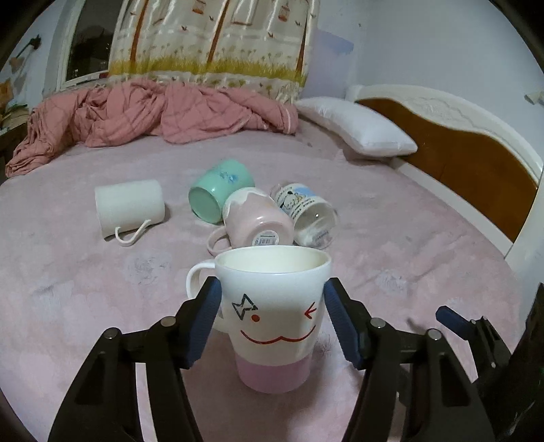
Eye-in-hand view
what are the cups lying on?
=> a bed with a pinkish-purple sheet
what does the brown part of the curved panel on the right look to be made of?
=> wood
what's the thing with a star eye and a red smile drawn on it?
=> a white mug
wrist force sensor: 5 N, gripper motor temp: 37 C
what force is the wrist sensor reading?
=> The wrist force sensor reads 5 N.
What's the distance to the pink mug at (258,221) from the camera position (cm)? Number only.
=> 24.2
